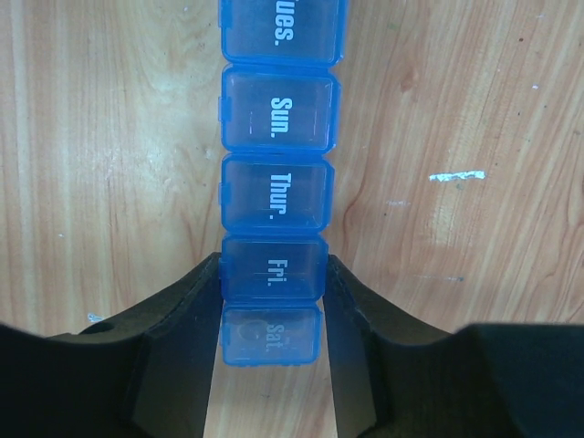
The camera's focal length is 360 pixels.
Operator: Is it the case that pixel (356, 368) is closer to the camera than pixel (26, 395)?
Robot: no
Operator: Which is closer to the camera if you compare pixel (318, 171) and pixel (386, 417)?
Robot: pixel (386, 417)
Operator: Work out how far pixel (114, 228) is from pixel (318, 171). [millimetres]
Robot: around 86 millimetres
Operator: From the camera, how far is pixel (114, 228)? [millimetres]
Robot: around 144 millimetres
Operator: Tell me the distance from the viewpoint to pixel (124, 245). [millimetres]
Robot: around 146 millimetres
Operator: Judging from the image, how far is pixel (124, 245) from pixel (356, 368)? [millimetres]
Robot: around 110 millimetres
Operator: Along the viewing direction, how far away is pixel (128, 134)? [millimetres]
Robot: around 135 millimetres
